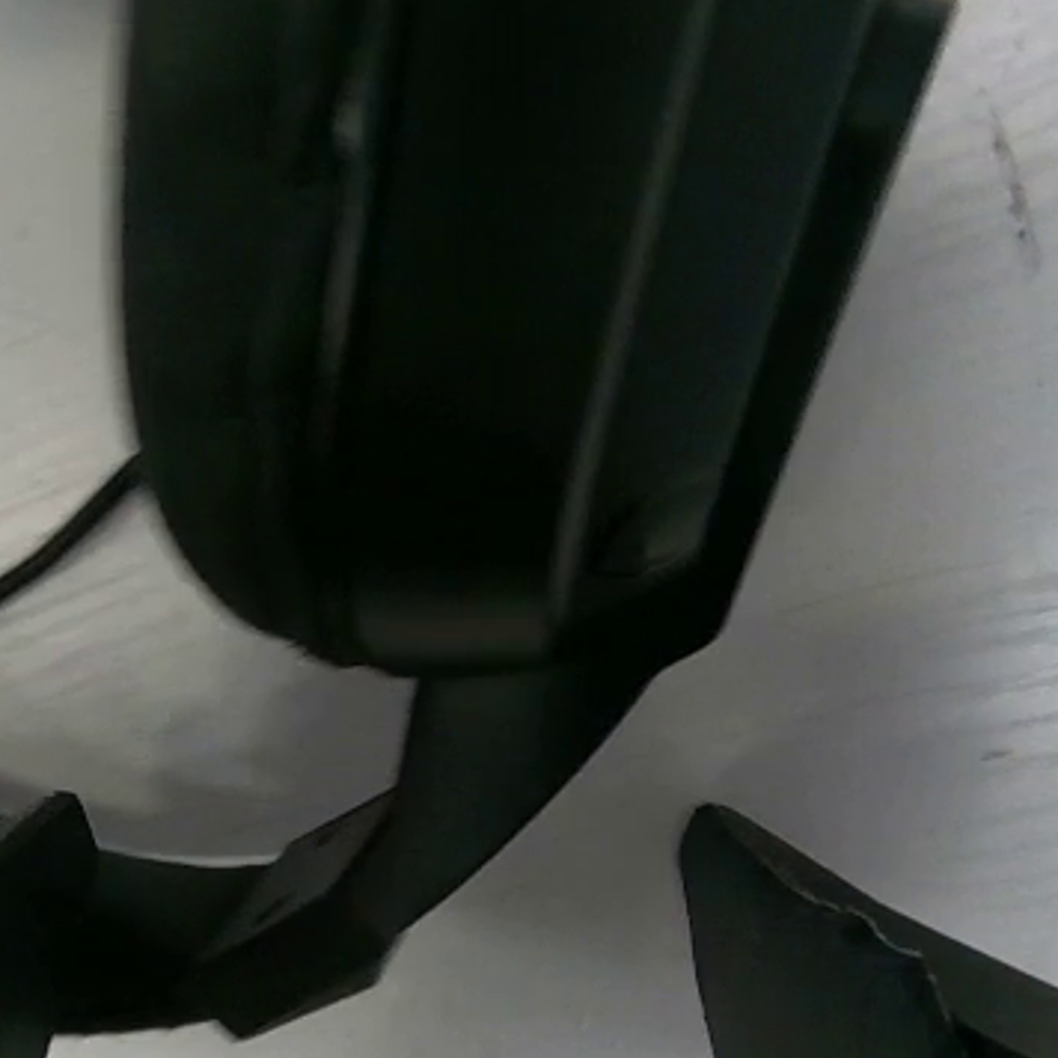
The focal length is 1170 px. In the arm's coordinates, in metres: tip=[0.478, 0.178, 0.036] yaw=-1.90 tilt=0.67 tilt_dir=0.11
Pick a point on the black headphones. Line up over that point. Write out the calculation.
Black headphones: pixel (488, 251)
Going straight down, the gripper lands at: (385, 836)
Error right in the picture: about 0.030 m
Error up in the picture: about 0.064 m
Picture right, in the arm's axes = (cos(yaw), sin(yaw)) = (cos(-1.90), sin(-1.90)) = (-0.323, -0.946)
Picture up, in the arm's axes = (-sin(yaw), cos(yaw)) = (0.946, -0.323)
Move = error right * picture right + error up * picture up = 0.030 * (-0.323, -0.946) + 0.064 * (0.946, -0.323) = (0.051, -0.049) m
Goal = tip + move = (0.478, 0.178) + (0.051, -0.049) = (0.529, 0.129) m
Distance to move = sqrt(0.051^2 + (-0.049)^2) = 0.071 m
Lined up to begin with (within 0.02 m)? 0.071 >= 0.02, so no
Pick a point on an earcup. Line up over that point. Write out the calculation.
Earcup: pixel (239, 57)
Going straight down, the gripper lands at: (385, 836)
Error right in the picture: about 0.017 m (as if seen from straight overhead; perspective puts the point's pixel left of the landing spot)
Error up in the picture: about 0.075 m
Picture right, in the arm's axes = (cos(yaw), sin(yaw)) = (cos(-1.90), sin(-1.90)) = (-0.323, -0.946)
Picture up, in the arm's axes = (-sin(yaw), cos(yaw)) = (0.946, -0.323)
Move = error right * picture right + error up * picture up = 0.017 * (-0.323, -0.946) + 0.075 * (0.946, -0.323) = (0.065, -0.040) m
Goal = tip + move = (0.478, 0.178) + (0.065, -0.040) = (0.543, 0.138) m
Distance to move = sqrt(0.065^2 + (-0.040)^2) = 0.076 m
Lined up to begin with (within 0.02 m)? 0.076 >= 0.02, so no
